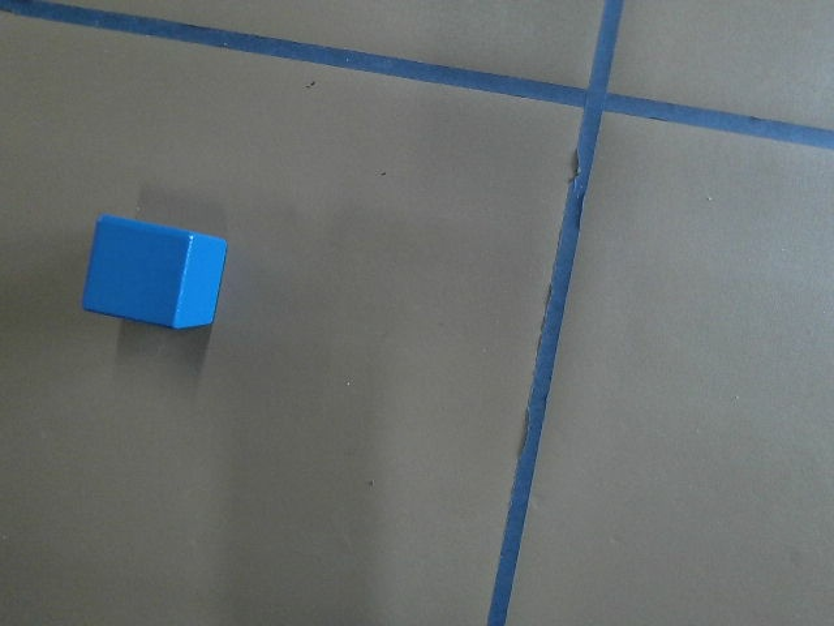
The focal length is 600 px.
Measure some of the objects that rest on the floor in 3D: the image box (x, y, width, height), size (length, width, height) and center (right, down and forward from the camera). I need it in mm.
blue cube: [83, 215, 144, 114], [53, 48, 51], [-135, -21, 322] mm

